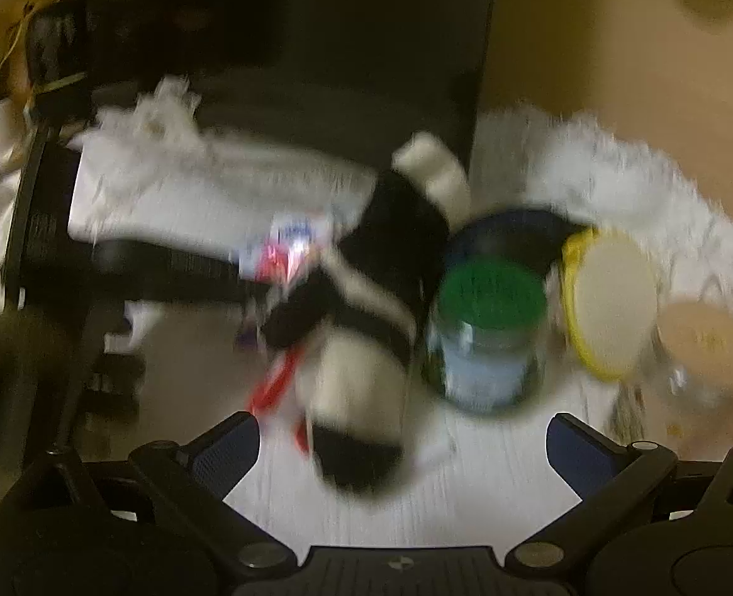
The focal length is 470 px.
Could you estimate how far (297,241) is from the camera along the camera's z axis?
34.6cm

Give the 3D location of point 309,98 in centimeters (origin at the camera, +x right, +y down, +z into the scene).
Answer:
(-5.4, -18.0, 39.5)

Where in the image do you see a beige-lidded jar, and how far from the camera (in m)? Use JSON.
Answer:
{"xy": [704, 360], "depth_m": 0.192}

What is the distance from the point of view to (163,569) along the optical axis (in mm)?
50

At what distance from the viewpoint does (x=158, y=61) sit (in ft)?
1.670

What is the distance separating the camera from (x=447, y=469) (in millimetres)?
264

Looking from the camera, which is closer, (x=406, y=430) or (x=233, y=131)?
(x=406, y=430)

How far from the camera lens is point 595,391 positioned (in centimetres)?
30.1

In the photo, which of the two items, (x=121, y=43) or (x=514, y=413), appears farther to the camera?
(x=121, y=43)

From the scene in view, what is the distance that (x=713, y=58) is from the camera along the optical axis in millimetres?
264

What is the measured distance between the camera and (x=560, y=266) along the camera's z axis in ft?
0.975

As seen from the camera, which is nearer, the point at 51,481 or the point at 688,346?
the point at 51,481

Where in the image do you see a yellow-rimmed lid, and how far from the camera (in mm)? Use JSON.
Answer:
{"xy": [609, 309], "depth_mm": 292}

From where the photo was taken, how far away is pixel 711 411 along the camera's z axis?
0.192 meters

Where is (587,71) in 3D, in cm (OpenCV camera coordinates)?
(18.8, -20.0, 34.0)

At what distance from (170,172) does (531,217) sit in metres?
0.381

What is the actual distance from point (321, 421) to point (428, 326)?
95 mm

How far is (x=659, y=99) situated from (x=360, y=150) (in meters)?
0.263

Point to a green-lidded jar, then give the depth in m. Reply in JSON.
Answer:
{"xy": [487, 347], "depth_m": 0.254}

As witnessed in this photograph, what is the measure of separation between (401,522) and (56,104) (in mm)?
886
